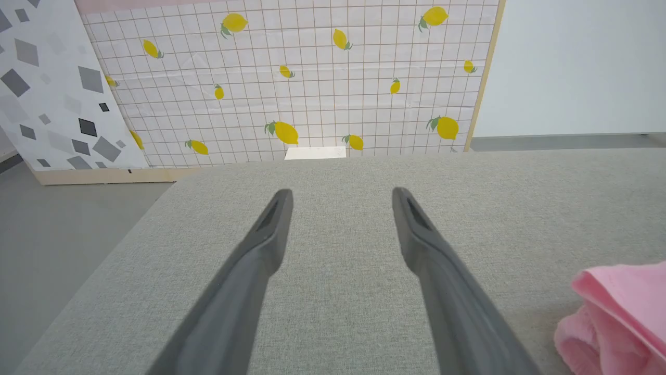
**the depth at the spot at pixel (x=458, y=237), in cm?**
26.0 cm

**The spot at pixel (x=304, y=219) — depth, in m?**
0.301 m

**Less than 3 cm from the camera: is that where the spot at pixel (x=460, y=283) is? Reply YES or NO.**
NO

